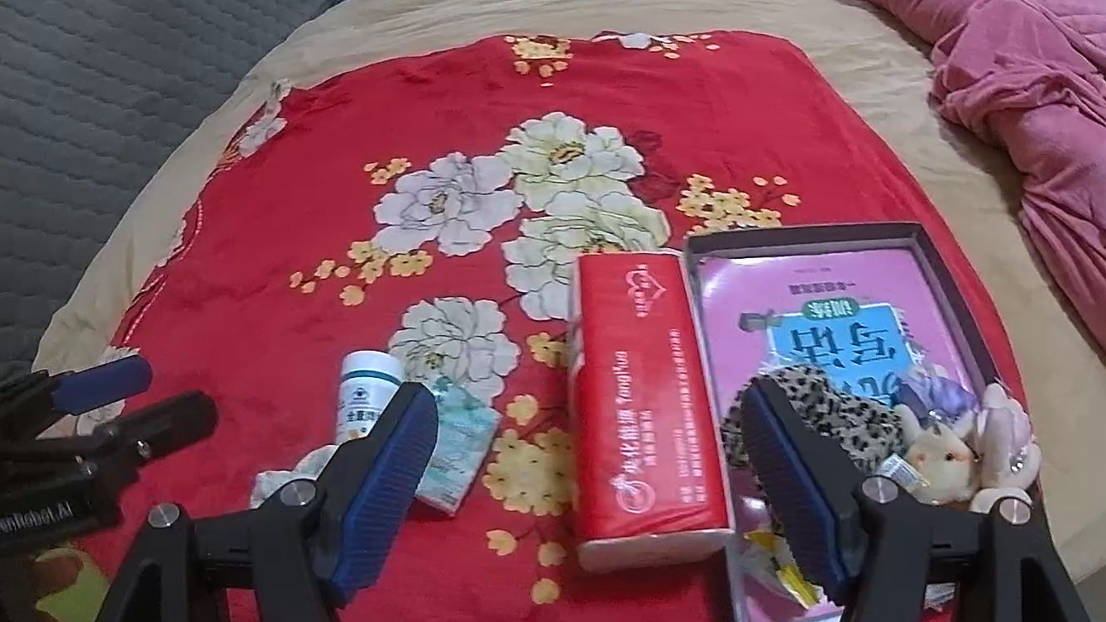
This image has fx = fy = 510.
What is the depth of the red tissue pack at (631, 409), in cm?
26.0
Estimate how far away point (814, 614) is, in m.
0.217
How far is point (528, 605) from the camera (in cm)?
23.3
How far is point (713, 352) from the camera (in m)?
0.357
